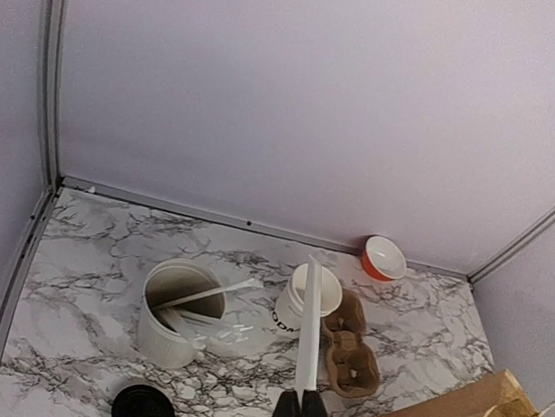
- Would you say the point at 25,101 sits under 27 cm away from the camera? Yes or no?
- No
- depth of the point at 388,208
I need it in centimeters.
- Estimated at 72.3 cm.
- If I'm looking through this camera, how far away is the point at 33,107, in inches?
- Depth: 17.9 in.
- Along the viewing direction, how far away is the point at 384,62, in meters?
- It's about 0.481 m away.
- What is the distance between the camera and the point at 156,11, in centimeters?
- It's 41.0 cm away.
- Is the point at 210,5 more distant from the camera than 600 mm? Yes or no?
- No
